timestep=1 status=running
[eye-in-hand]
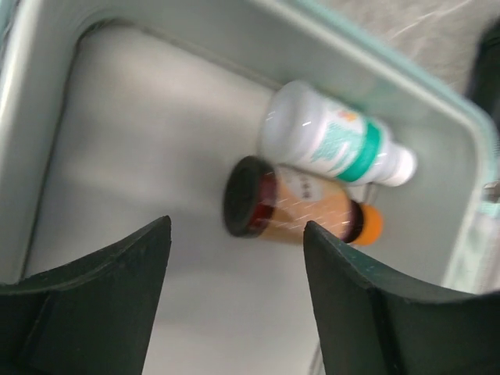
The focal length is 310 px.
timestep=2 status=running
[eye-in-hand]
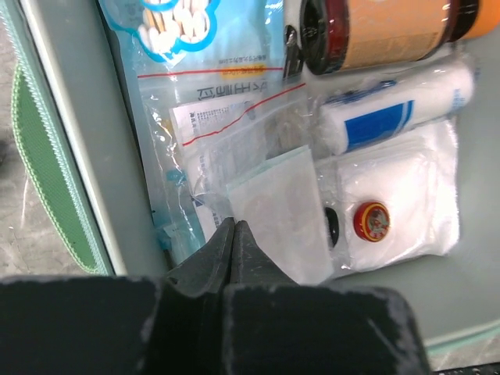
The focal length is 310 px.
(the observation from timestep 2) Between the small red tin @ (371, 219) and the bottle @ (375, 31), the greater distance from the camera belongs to the small red tin.
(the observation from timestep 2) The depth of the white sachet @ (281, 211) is 171 mm.
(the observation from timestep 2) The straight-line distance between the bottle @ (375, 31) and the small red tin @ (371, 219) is 109 mm.
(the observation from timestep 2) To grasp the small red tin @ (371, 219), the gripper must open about 24 mm.
